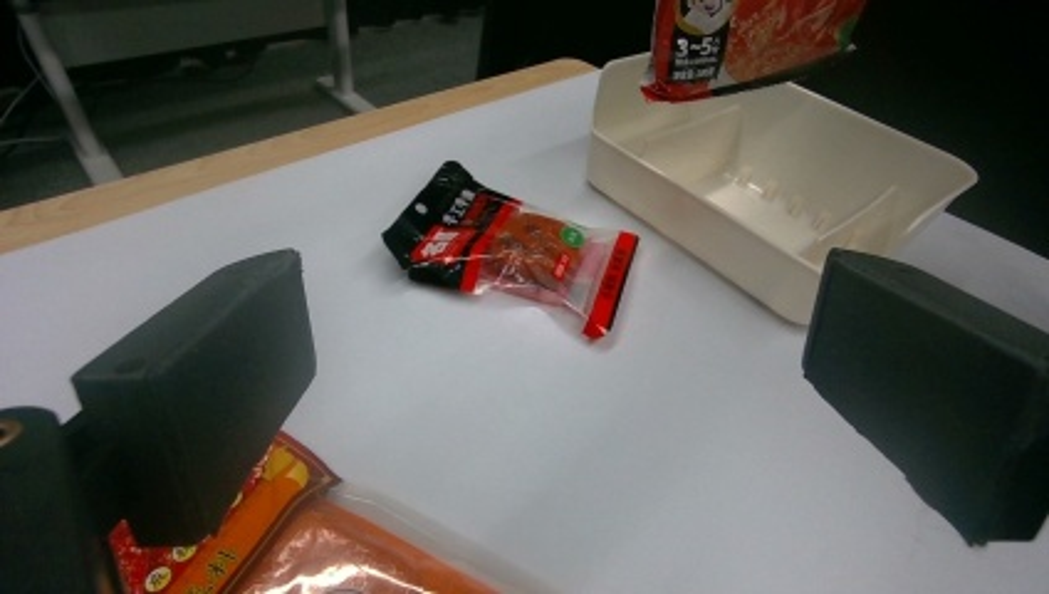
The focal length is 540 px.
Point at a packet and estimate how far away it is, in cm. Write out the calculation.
Location: (471, 241)
Edge pixels: (403, 211), (624, 282)
Size in the image = √((624 - 403)² + (282 - 211)²) = 232 px
Actual size ≈ 15.2 cm
Distance = focal length × actual size / size in the image = 540 × 15.2 / 232 = 35.4 cm
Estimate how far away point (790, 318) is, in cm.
34.6
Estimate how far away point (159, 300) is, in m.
0.298
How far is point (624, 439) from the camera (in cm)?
27.5
